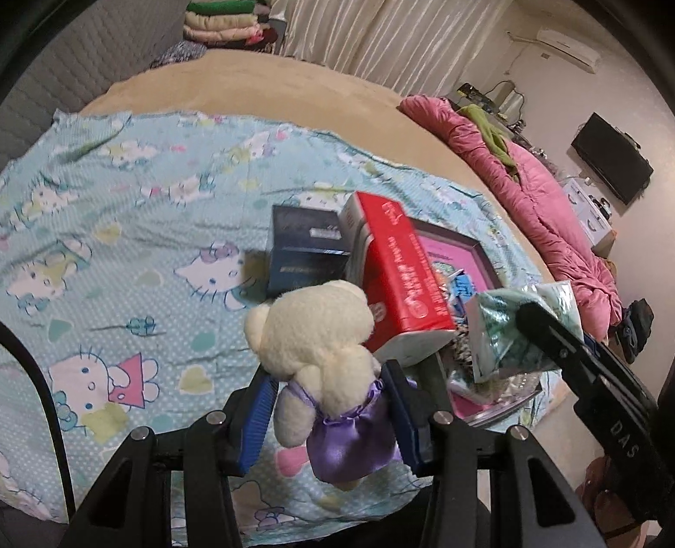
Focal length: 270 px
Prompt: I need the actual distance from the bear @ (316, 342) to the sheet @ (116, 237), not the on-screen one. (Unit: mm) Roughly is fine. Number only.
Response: 288

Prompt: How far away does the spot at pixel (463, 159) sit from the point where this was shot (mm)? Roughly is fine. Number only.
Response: 949

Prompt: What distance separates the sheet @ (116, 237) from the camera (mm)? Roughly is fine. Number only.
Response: 231

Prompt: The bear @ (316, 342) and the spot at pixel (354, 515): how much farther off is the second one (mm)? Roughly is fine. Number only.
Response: 69

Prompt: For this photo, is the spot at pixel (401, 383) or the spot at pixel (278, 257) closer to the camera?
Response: spot at pixel (401, 383)

